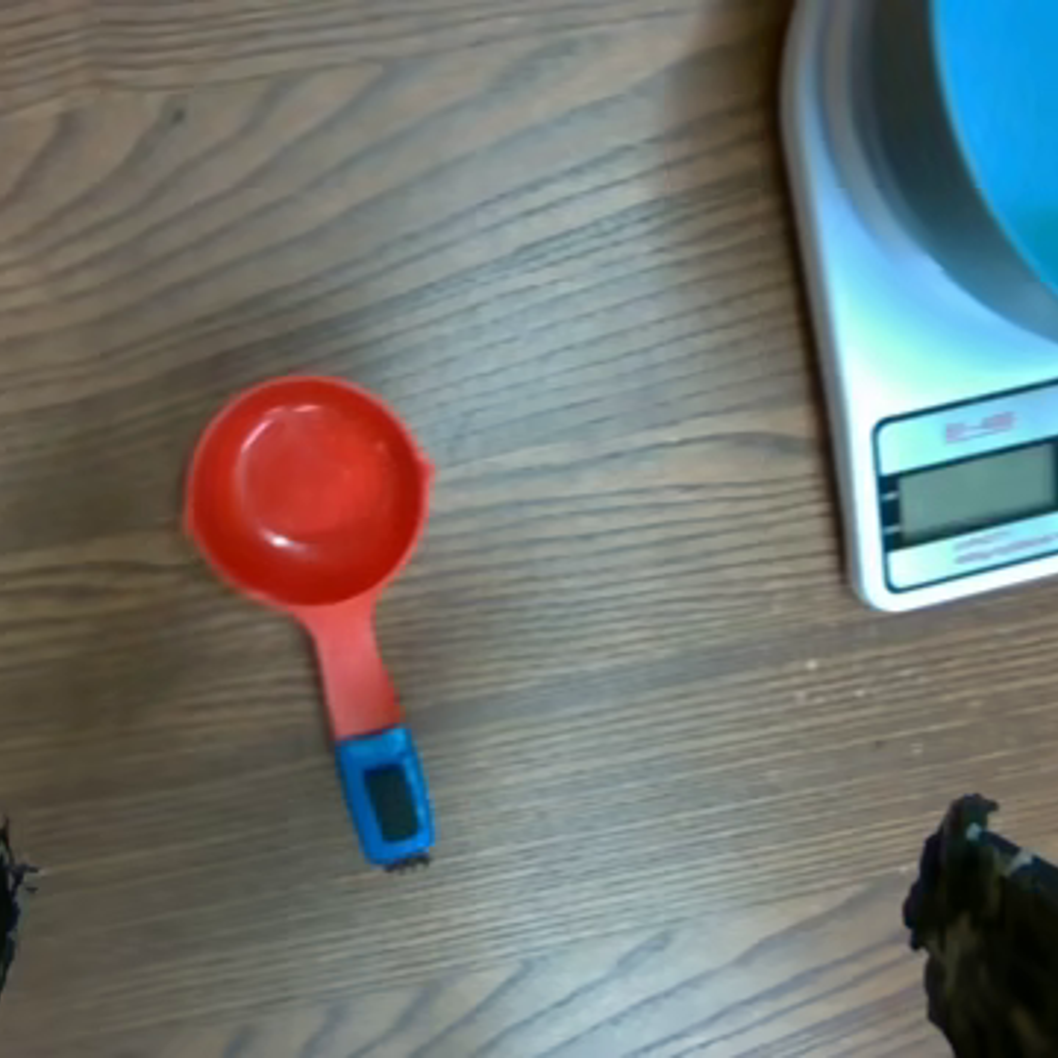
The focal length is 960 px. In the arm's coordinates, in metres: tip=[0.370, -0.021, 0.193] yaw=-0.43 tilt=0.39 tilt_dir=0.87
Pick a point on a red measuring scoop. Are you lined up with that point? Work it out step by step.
Red measuring scoop: pixel (310, 471)
Where the gripper would land: (406, 586)
Offset right in the image ≈ -0.029 m
Offset up in the image ≈ 0.034 m
Image right, in the arm's axes = (cos(yaw), sin(yaw)) = (cos(-0.43), sin(-0.43)) = (0.909, -0.417)
Image up, in the arm's axes = (-sin(yaw), cos(yaw)) = (0.417, 0.909)
Move = offset right * image right + offset up * image up = -0.029 * (0.909, -0.417) + 0.034 * (0.417, 0.909) = (-0.012, 0.043) m
Goal = tip + move = (0.370, -0.021) + (-0.012, 0.043) = (0.358, 0.022) m
Length of the move = sqrt((-0.012)^2 + 0.043^2) = 0.045 m
Lined up (within 0.02 m)? 0.045 >= 0.02, so no
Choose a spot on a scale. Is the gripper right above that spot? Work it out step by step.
Scale: pixel (1041, 459)
Where the gripper would land: (406, 586)
Offset right in the image ≈ 0.193 m
Offset up in the image ≈ 0.039 m
Image right, in the arm's axes = (cos(yaw), sin(yaw)) = (cos(-0.43), sin(-0.43)) = (0.909, -0.417)
Image up, in the arm's axes = (-sin(yaw), cos(yaw)) = (0.417, 0.909)
Move = offset right * image right + offset up * image up = 0.193 * (0.909, -0.417) + 0.039 * (0.417, 0.909) = (0.192, -0.045) m
Goal = tip + move = (0.370, -0.021) + (0.192, -0.045) = (0.562, -0.066) m
Length of the move = sqrt(0.192^2 + (-0.045)^2) = 0.197 m
Lined up (within 0.02 m)? 0.197 >= 0.02, so no
